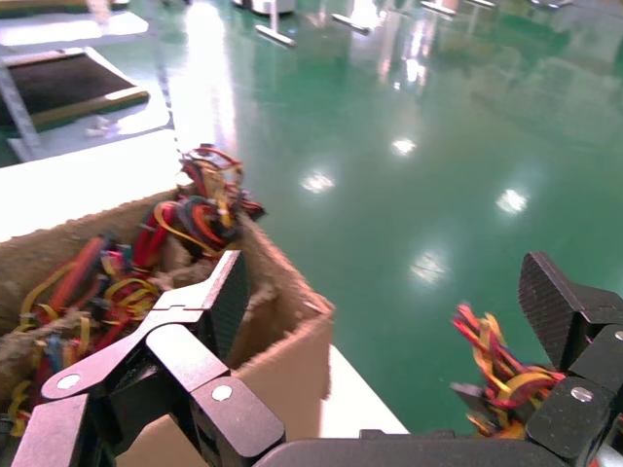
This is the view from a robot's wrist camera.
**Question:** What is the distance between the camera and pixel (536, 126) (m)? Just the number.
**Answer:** 2.83

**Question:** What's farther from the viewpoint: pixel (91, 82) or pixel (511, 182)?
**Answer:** pixel (511, 182)

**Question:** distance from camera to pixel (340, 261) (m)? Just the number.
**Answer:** 1.80

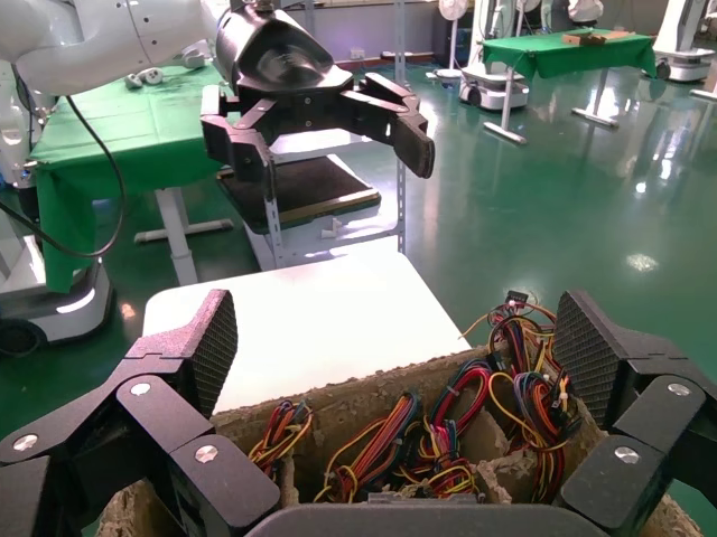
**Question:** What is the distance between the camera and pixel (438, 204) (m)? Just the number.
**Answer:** 2.91

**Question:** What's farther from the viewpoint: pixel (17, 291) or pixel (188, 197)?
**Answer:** pixel (188, 197)

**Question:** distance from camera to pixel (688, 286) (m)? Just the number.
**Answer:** 2.15

